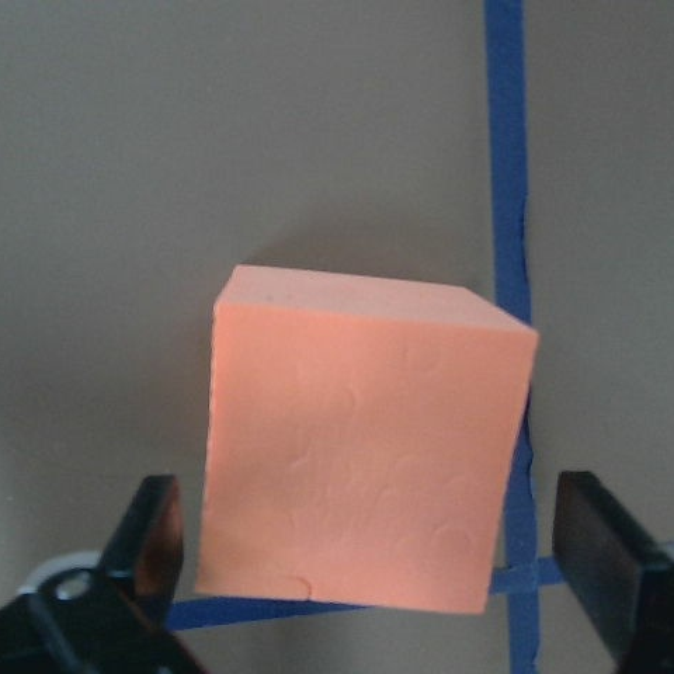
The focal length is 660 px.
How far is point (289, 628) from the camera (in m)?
0.21
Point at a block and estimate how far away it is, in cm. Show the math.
Pixel: (368, 396)
Opposite edges: (209, 428), (512, 451)
Apparent size = √((512 - 209)² + (451 - 428)²) = 304 px
Real size ≈ 6.0 cm
Distance = focal length × real size / apparent size = 660 × 6.0 / 304 = 13.0 cm
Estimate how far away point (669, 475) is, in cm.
20.1
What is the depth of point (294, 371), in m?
0.12
